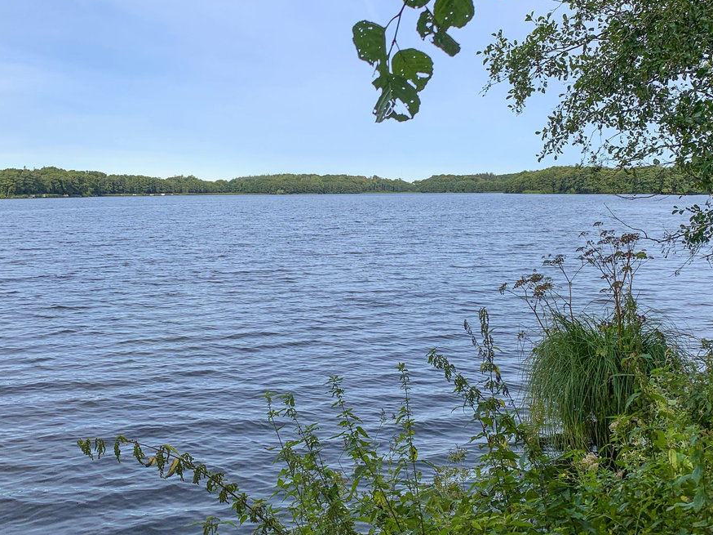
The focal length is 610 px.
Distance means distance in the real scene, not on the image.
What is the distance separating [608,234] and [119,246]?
43056 millimetres

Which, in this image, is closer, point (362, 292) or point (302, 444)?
point (302, 444)

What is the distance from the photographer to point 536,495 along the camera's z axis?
135 inches

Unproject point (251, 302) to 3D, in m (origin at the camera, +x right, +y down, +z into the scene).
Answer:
(-3.74, 1.23, 22.22)

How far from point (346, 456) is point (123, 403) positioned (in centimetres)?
506

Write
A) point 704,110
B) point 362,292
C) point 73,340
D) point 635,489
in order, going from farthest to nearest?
point 362,292 → point 73,340 → point 704,110 → point 635,489

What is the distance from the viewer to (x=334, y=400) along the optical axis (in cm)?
1132

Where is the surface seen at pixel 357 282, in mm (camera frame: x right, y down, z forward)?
(63, 616, 26908)

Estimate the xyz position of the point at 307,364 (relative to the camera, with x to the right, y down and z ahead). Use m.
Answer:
(-1.11, 2.18, 14.10)

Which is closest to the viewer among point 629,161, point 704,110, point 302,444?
point 704,110

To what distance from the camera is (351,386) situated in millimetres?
12363

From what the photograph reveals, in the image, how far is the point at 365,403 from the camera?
448 inches

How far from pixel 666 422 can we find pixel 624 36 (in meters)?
4.84

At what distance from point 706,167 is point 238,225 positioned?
6863 cm

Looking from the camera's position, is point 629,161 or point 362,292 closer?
point 629,161

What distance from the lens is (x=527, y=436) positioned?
358cm

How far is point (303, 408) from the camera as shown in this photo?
36.7ft

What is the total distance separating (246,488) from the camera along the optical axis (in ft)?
27.5

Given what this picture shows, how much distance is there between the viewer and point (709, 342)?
25.4ft

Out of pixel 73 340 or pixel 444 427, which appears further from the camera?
pixel 73 340

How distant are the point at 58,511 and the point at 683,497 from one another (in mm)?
7738

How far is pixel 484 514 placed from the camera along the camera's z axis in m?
3.73

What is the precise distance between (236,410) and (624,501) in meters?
8.83
